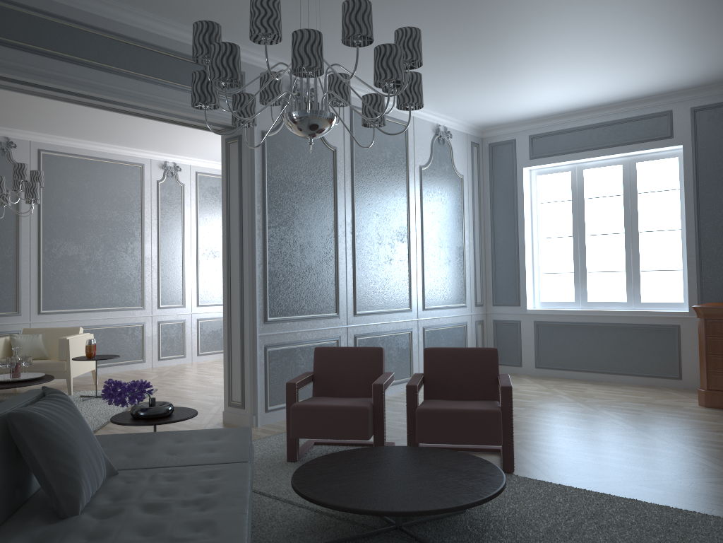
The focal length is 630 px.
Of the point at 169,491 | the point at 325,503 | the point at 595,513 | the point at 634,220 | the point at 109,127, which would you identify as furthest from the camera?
the point at 109,127

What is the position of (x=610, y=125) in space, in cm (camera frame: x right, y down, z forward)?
(249, -135, 625)

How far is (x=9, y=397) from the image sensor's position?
19.3 feet

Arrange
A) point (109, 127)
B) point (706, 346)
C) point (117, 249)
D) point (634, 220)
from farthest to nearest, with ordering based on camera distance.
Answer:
point (117, 249), point (109, 127), point (634, 220), point (706, 346)

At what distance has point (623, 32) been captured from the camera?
14.4 feet

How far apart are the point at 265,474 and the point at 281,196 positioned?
2194 millimetres

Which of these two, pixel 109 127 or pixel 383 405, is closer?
pixel 383 405

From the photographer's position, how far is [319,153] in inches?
203

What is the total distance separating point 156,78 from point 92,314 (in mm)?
4231

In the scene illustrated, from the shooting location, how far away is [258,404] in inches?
180

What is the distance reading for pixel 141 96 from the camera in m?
3.96

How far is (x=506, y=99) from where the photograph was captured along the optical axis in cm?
595

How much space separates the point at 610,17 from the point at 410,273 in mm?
2827

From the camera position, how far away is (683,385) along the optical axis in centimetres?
578

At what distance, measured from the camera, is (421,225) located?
621 cm

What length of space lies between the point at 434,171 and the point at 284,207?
2.14m

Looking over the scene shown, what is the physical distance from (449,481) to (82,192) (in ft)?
20.6

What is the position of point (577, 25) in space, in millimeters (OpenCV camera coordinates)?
(1465, -1592, 4251)

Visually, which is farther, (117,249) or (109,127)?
(117,249)

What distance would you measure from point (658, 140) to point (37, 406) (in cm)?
578

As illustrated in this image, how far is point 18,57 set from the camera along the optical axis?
3.40 metres

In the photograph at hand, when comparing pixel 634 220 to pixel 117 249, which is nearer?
pixel 634 220

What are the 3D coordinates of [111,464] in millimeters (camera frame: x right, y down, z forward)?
(-869, 706, 2174)
